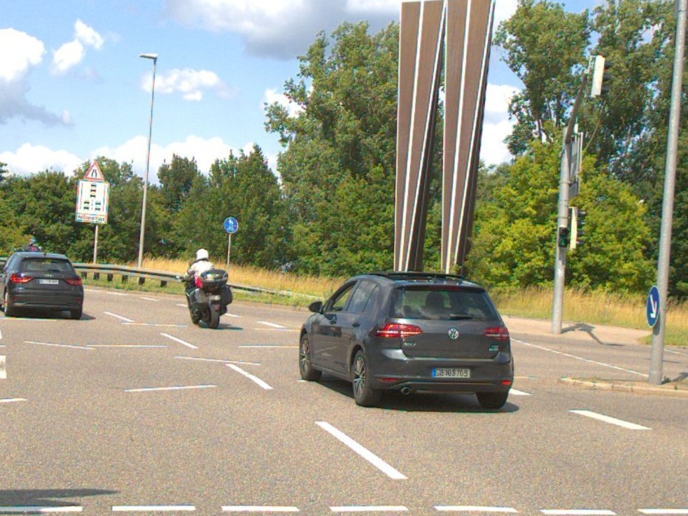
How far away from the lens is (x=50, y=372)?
14.6 meters

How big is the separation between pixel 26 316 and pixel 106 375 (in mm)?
11246

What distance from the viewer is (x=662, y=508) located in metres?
7.73

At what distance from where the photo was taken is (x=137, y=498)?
7284 mm

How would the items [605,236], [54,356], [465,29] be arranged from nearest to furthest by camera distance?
[54,356] < [465,29] < [605,236]

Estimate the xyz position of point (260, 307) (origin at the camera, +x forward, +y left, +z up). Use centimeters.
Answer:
(3387, 251, -139)

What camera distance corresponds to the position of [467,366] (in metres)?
12.0

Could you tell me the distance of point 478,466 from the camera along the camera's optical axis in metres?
9.00

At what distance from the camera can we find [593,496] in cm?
810

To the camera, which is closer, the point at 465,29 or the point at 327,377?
the point at 327,377

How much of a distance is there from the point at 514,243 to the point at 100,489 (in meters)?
71.8

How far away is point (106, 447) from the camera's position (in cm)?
920

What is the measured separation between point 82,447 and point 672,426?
6480 mm

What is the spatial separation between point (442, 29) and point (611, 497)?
4058 centimetres

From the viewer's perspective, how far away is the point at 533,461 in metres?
9.50

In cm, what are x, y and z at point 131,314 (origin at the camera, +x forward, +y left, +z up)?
(2808, 534, -133)

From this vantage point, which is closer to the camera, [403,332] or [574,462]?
[574,462]

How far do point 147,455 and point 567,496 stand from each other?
127 inches

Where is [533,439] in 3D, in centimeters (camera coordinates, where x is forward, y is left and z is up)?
(1083, -177, -162)

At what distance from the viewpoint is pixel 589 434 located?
11368 mm

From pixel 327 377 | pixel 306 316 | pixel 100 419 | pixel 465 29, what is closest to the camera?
pixel 100 419

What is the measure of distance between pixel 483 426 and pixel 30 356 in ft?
25.7
